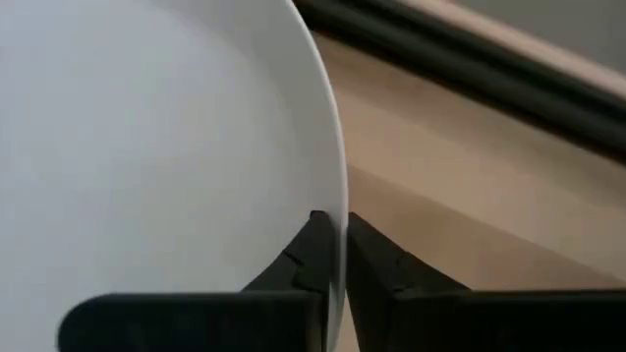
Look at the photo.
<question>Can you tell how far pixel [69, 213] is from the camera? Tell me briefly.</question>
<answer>Estimated at 0.142 m.</answer>
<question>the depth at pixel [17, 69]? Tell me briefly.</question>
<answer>It's about 0.142 m away.</answer>
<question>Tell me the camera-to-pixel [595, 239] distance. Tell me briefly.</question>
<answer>Depth: 0.152 m.</answer>
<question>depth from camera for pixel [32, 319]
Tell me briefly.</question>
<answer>I'd estimate 0.137 m.</answer>
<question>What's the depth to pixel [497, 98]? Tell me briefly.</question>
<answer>I'd say 0.154 m.</answer>
